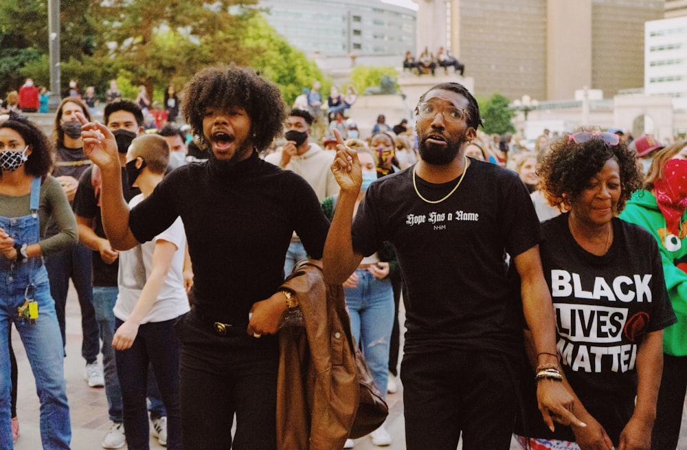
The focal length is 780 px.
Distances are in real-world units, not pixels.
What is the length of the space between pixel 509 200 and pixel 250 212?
3.20 feet

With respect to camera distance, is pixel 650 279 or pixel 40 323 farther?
pixel 40 323

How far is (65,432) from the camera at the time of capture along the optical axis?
166 inches

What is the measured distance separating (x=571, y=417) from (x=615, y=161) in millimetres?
1035

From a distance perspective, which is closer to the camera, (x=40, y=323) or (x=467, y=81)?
(x=40, y=323)

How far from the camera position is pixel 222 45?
36.4 m

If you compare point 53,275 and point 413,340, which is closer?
point 413,340

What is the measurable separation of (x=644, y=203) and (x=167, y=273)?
2.52 meters

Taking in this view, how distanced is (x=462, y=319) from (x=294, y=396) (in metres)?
0.70

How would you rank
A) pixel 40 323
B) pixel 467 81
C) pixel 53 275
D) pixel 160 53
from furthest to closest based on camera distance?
pixel 467 81 > pixel 160 53 > pixel 53 275 > pixel 40 323

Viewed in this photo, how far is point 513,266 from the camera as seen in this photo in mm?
2977

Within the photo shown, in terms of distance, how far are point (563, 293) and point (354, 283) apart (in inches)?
89.5

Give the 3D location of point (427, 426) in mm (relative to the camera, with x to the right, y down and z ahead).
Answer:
(307, 734, 2836)

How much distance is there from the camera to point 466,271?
286cm

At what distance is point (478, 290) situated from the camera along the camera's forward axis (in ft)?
9.36

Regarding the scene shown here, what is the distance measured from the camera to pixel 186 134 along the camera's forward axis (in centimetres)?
1475

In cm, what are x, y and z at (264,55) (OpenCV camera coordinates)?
(-413, -882, 4044)

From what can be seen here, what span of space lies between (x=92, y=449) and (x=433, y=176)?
3294 millimetres

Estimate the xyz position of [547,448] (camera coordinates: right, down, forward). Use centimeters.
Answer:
(78, 86, 298)

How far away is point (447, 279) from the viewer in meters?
2.86

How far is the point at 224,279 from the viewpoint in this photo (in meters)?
2.97

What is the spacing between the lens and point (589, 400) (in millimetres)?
2912

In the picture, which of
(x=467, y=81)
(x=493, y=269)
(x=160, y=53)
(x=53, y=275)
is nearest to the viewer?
(x=493, y=269)
